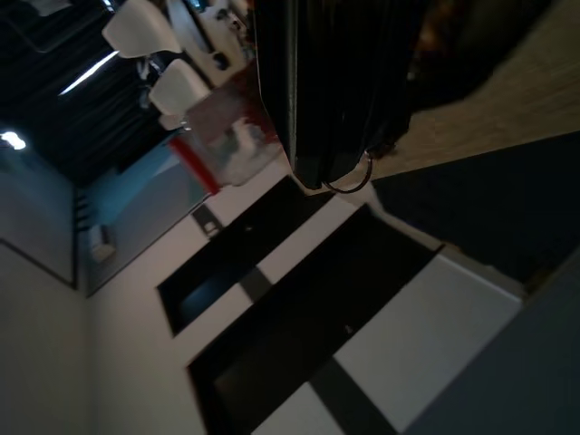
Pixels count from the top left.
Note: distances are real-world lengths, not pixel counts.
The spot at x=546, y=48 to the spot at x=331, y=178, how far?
approx. 8.8 centimetres
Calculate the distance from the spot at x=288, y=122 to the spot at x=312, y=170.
approx. 1.8 centimetres
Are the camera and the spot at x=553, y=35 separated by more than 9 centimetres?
yes
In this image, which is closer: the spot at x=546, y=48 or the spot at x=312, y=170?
the spot at x=312, y=170
